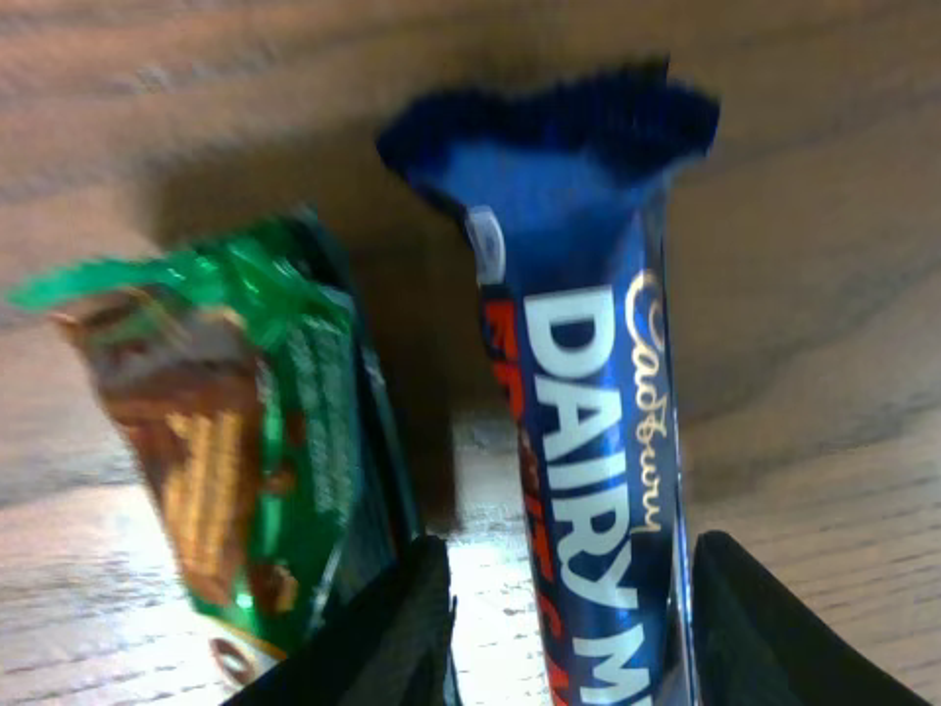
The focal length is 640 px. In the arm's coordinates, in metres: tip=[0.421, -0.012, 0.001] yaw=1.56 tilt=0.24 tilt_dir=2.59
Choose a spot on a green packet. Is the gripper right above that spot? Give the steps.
Green packet: pixel (212, 330)
Spot straight below the gripper: (561, 583)
Gap right in the image ~ -0.038 m
Gap up in the image ~ 0.042 m
Image right, in the arm's axes = (cos(yaw), sin(yaw)) = (cos(1.56), sin(1.56)) = (0.011, 1.000)
Image up, in the arm's axes = (-sin(yaw), cos(yaw)) = (-1.000, 0.011)
Move = gap right * image right + gap up * image up = -0.038 * (0.011, 1.000) + 0.042 * (-1.000, 0.011) = (-0.042, -0.038) m
New position = tip + move = (0.421, -0.012) + (-0.042, -0.038) = (0.379, -0.050) m
Distance to move = sqrt((-0.042)**2 + (-0.038)**2) = 0.057 m
Lined up (within 0.02 m)? 0.057 >= 0.02, so no
